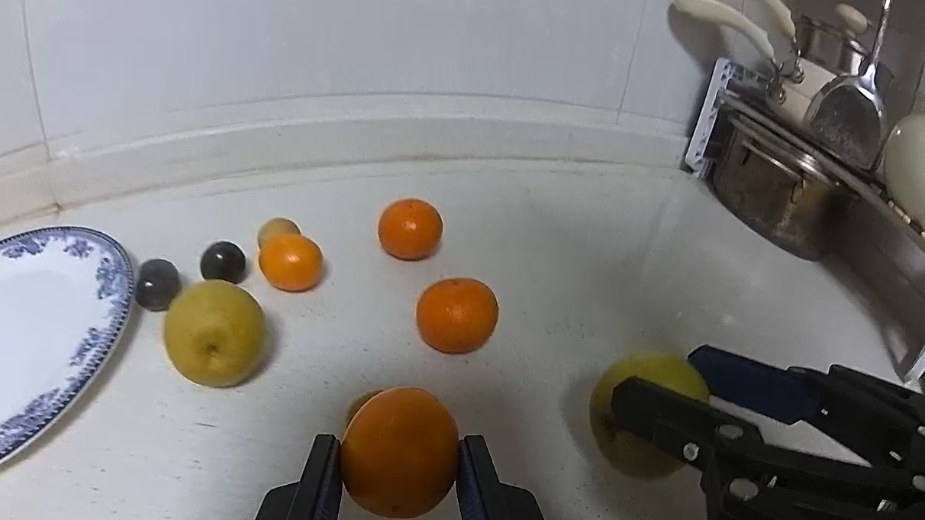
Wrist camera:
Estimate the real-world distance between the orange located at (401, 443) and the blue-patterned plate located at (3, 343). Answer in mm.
263
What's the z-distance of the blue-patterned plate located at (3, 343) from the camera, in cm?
21.1
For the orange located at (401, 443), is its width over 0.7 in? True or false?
true
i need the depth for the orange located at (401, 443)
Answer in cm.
10.9
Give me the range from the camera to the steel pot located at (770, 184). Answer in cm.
37.8
